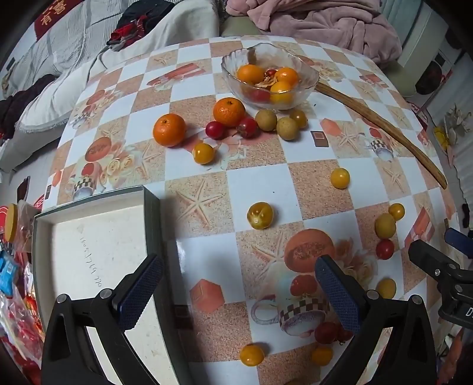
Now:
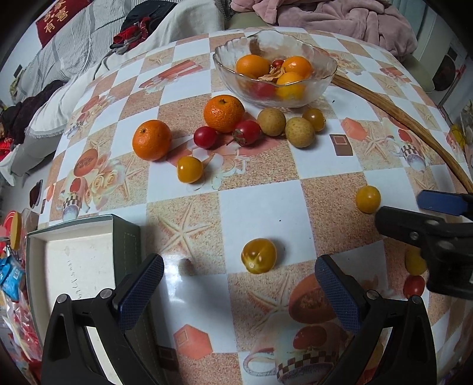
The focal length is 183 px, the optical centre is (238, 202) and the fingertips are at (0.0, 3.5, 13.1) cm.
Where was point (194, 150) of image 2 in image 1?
[205, 139]
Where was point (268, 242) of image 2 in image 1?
[267, 204]
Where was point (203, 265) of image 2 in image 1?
[215, 226]
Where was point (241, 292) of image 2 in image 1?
[247, 246]
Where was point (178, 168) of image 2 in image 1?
[195, 152]
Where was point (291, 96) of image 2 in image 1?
[281, 101]
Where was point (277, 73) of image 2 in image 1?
[271, 81]
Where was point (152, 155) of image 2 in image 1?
[170, 142]
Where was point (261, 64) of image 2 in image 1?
[258, 73]
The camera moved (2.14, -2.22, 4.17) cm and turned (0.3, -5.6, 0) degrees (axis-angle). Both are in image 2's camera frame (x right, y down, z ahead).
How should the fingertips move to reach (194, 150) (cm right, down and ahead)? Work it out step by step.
Same point in image 1: (205, 139)
Lens distortion: small
Corrected for the turn = (205, 139) rotated by (-0.3, 5.6, 0) degrees = (223, 141)
Disparity in x = 223 - 194 = 29 px
Pixels from centre = 223 - 238 = -15 px
Depth = (focal length * move right - pixels from centre * move ahead) / disparity = (183 * 2.14 - (-15) * 4.17) / 29 = (391.62 - (-62.55)) / 29 = 454.17 / 29 = 15.7 cm
Right of the camera ~ -3.9 cm
Down from the camera ~ -4.7 cm
Offset = (right, down, depth) - fingertips = (-3.9, -4.7, 15.7) - (0.0, 3.5, 13.1) = (-3.9, -8.2, 2.6) cm
Is that point where the fingertips would close? no
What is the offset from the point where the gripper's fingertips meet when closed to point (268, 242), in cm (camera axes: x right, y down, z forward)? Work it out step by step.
Same point in image 1: (267, 204)
Lens distortion: small
Corrected for the turn = (267, 204) rotated by (-0.3, 5.6, 0) degrees = (286, 205)
Disparity in y = 205 - 242 = -37 px
Pixels from centre = 205 - 202 = 3 px
Depth = (focal length * move down - pixels from centre * move ahead) / disparity = (183 * (-2.22) - 3 * 4.17) / (-37) = (-406.26 - 12.51) / (-37) = -418.77 / (-37) = 11.3 cm
Right of the camera = (x - centre x) * depth / focal length = (268 - 238) * 11.3 / 183 = 1.9 cm
Down from the camera = (y - centre y) * depth / focal length = (242 - 202) * 11.3 / 183 = 2.5 cm
Offset = (right, down, depth) - fingertips = (1.9, 2.5, 11.3) - (0.0, 3.5, 13.1) = (1.9, -1.0, -1.8) cm
Is that point where the fingertips would close? maybe
